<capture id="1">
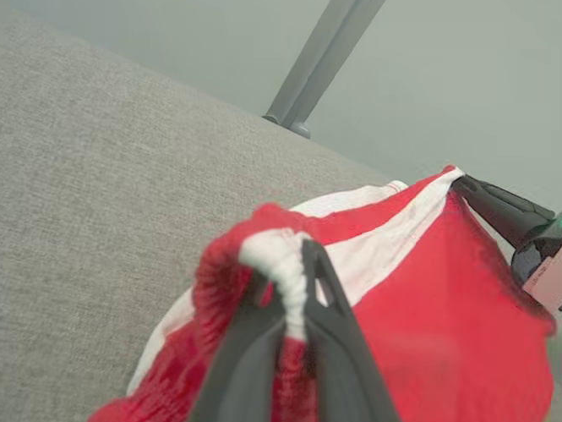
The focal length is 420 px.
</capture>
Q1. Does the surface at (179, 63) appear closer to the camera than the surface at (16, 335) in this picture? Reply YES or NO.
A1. NO

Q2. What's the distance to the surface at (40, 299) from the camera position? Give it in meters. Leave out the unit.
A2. 0.132

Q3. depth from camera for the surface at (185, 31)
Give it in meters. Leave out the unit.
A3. 0.537

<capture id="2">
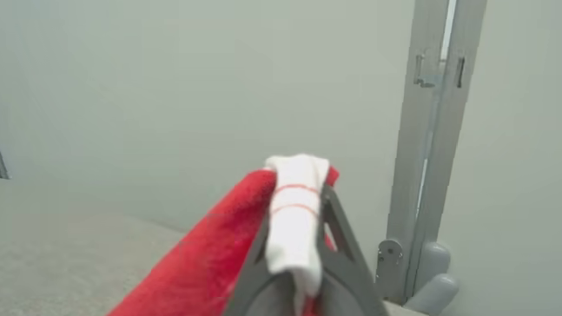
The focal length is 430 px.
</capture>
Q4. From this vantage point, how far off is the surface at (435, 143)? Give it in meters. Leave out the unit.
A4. 0.498

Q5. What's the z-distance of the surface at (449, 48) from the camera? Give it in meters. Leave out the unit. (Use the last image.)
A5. 0.459

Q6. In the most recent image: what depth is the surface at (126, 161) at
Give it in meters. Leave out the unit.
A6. 0.747

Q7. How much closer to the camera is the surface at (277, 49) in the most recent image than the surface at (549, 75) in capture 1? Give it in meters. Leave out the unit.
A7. 0.098

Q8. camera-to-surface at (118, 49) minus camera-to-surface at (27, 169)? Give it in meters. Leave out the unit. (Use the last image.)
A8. -0.231

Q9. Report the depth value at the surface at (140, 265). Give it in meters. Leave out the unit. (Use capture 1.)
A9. 0.162

